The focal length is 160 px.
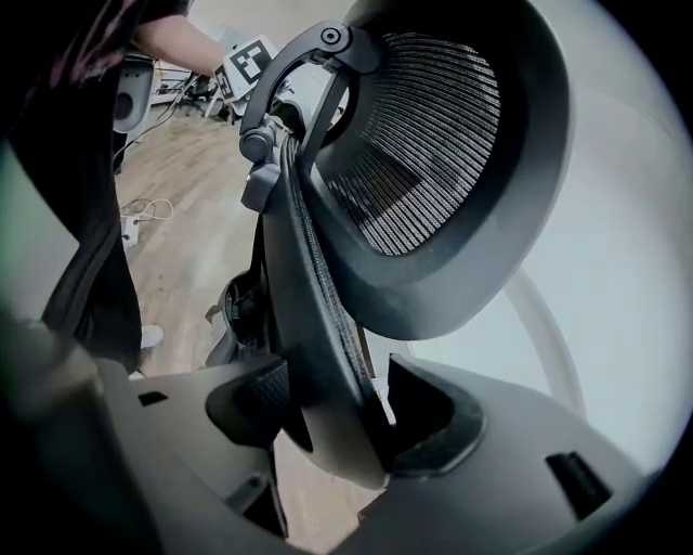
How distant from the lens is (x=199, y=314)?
746mm

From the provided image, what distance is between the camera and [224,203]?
1.296 meters

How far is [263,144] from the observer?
0.673ft

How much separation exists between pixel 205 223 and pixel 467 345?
7.292 feet

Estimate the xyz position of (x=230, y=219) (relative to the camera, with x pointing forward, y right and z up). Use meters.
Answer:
(1.256, -1.066, 0.512)

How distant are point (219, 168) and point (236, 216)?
86.3 cm

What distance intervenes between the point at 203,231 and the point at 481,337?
7.274 ft

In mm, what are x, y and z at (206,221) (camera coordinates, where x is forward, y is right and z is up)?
(1062, -1161, 446)

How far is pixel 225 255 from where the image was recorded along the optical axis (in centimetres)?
107.3

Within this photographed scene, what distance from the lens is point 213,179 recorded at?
131.6cm

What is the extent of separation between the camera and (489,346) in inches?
34.32

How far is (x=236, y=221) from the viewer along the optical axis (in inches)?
51.34

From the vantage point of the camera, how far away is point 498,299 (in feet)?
3.024

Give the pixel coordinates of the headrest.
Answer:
[428,142]

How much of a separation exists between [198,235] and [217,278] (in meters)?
0.393
